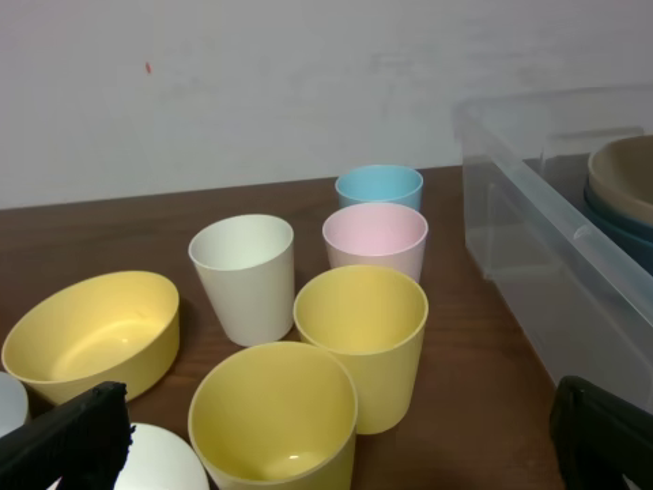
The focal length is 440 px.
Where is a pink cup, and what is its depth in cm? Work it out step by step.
Pixel: (374, 232)
Edges: (322, 229), (424, 245)
Apparent size = sqrt((424 - 322)**2 + (245 - 229)**2) = 103 px
Physical size ~ 7.7 cm
Distance from the camera = focal length * physical size / apparent size = 440 * 7.7 / 103 = 32.9 cm
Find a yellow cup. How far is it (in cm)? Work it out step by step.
Pixel: (362, 304)
Edges: (335, 268), (411, 396)
Apparent size = sqrt((411 - 335)**2 + (396 - 268)**2) = 149 px
Physical size ~ 9.0 cm
Distance from the camera = focal length * physical size / apparent size = 440 * 9.0 / 149 = 26.6 cm
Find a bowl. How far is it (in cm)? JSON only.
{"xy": [97, 335], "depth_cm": 37.0}
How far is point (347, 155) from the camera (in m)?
0.599
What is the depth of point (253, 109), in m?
0.563
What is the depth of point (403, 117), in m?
0.574
